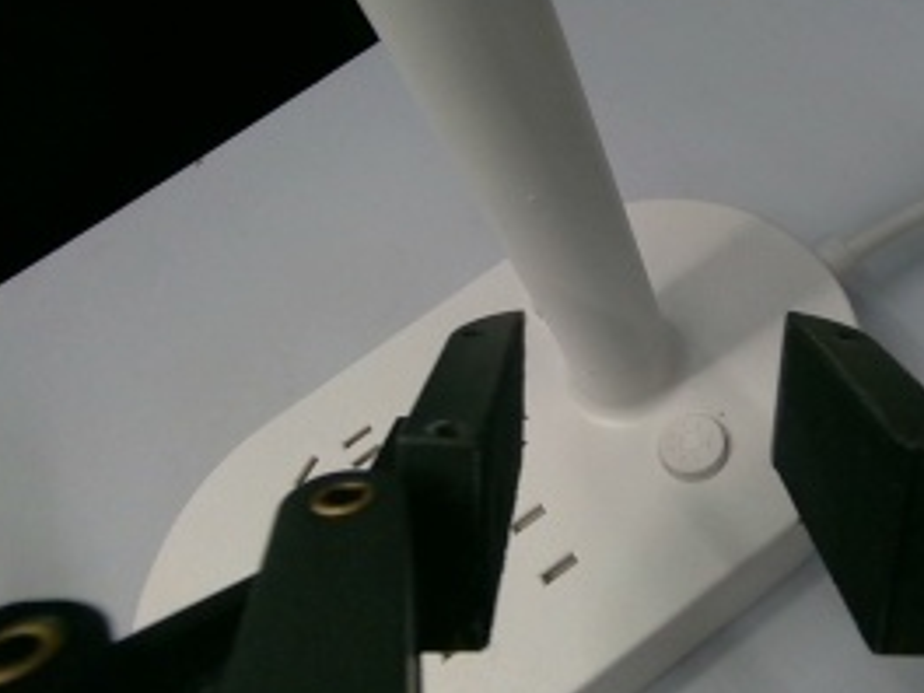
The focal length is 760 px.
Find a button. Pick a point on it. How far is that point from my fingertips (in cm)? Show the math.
Where the fingertips would meet: at (636, 373), depth ≈ 11.2 cm
Button: at (694, 442), depth ≈ 15.7 cm
Forward = object depth - fingertip depth = 15.7 - 11.2 = 4.5 cm
Right of the fingertips ≈ 1.6 cm
Down from the fingertips ≈ 1.8 cm
Straight-line distance = √(forward² + right² + down²) = √(4.5² + 1.6² + 1.8²) = 5.1 cm
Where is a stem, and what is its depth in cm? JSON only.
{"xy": [537, 141], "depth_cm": 10.6}
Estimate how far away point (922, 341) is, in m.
0.190
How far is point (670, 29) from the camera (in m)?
0.286
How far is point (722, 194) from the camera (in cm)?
23.6
